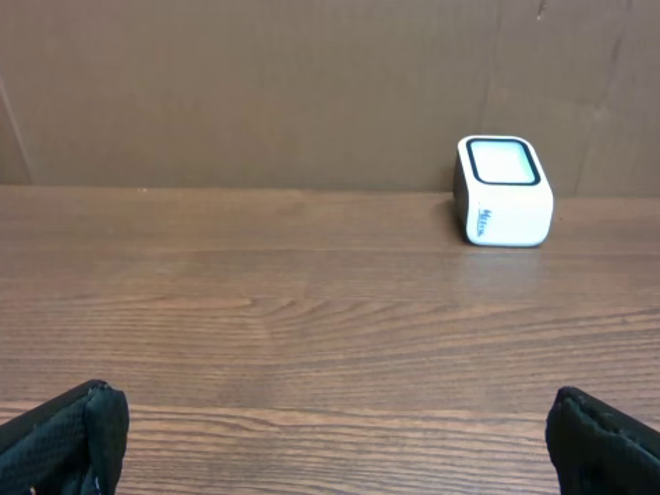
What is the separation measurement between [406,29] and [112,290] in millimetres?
442

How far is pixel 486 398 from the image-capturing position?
312 mm

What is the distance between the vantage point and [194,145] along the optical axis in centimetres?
63.8

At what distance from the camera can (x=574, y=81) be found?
0.55 meters

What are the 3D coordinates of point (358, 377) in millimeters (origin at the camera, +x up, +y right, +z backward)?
(-96, 21, -328)

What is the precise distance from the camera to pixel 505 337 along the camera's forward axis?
1.203ft

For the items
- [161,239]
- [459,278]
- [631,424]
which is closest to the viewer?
[631,424]

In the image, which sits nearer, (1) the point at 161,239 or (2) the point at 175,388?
(2) the point at 175,388

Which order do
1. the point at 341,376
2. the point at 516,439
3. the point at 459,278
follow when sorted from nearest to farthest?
the point at 516,439 → the point at 341,376 → the point at 459,278

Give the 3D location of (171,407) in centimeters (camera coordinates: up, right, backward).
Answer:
(-10.9, -10.8, -30.2)

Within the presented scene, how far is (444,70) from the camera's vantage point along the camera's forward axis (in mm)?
557

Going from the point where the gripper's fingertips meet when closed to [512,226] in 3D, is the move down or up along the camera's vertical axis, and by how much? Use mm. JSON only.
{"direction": "up", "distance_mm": 57}

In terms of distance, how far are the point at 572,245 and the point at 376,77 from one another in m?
0.31

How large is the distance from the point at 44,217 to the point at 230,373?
38.0 cm

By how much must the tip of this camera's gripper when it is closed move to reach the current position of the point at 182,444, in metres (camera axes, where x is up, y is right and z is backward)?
(-0.090, -0.092, -0.183)

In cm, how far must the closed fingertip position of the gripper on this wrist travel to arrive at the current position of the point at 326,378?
24.0

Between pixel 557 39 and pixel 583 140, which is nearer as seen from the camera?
pixel 557 39

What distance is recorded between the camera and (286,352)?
0.35 meters

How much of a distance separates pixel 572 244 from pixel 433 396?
297mm

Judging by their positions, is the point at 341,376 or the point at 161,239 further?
the point at 161,239

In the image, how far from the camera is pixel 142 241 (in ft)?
1.64

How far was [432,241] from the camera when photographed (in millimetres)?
504

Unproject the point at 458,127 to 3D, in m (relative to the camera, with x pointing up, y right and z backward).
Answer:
(0.160, 0.170, -0.591)

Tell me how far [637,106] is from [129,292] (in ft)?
2.08

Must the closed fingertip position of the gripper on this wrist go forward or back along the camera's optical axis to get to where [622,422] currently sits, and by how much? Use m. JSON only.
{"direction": "back", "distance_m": 0.020}

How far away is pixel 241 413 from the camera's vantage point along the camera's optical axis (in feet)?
0.98

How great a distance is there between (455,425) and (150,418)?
0.20m
